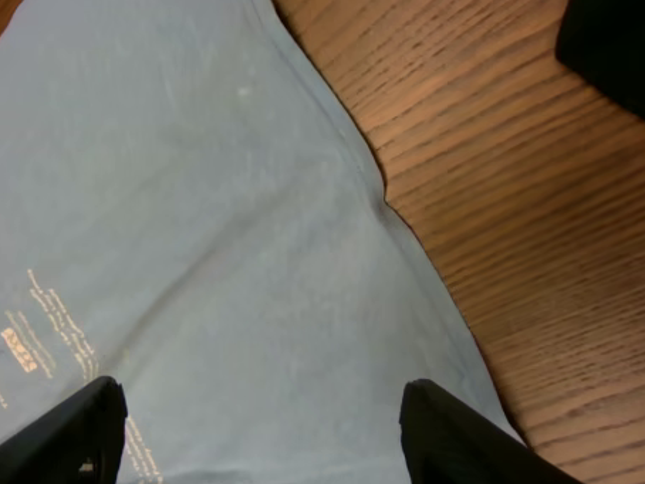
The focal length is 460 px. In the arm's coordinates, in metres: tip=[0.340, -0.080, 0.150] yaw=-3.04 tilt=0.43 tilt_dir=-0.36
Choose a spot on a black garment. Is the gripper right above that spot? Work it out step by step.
Black garment: at (640, 31)
Going straight down, the gripper lands at: (381, 234)
Offset right in the image ~ 0.092 m
Offset up in the image ~ 0.090 m
Image right, in the arm's axes = (cos(yaw), sin(yaw)) = (cos(-3.04), sin(-3.04)) = (-0.995, -0.101)
Image up, in the arm's axes = (-sin(yaw), cos(yaw)) = (0.101, -0.995)
Move = offset right * image right + offset up * image up = 0.092 * (-0.995, -0.101) + 0.090 * (0.101, -0.995) = (-0.082, -0.099) m
Goal = tip + move = (0.340, -0.080) + (-0.082, -0.099) = (0.258, -0.179) m
Length of the move = sqrt((-0.082)**2 + (-0.099)**2) = 0.129 m
Lined up (within 0.02 m)? 0.129 >= 0.02, so no
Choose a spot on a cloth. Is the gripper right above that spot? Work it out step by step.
Cloth: at (141, 233)
Going straight down, the gripper lands at: (381, 234)
Offset right in the image ~ -0.152 m
Offset up in the image ~ -0.015 m
Image right, in the arm's axes = (cos(yaw), sin(yaw)) = (cos(-3.04), sin(-3.04)) = (-0.995, -0.101)
Image up, in the arm's axes = (-sin(yaw), cos(yaw)) = (0.101, -0.995)
Move = offset right * image right + offset up * image up = -0.152 * (-0.995, -0.101) + (-0.015) * (0.101, -0.995) = (0.150, 0.030) m
Goal = tip + move = (0.340, -0.080) + (0.150, 0.030) = (0.490, -0.050) m
Length of the move = sqrt(0.150**2 + 0.030**2) = 0.153 m
Lined up (within 0.02 m)? 0.153 >= 0.02, so no
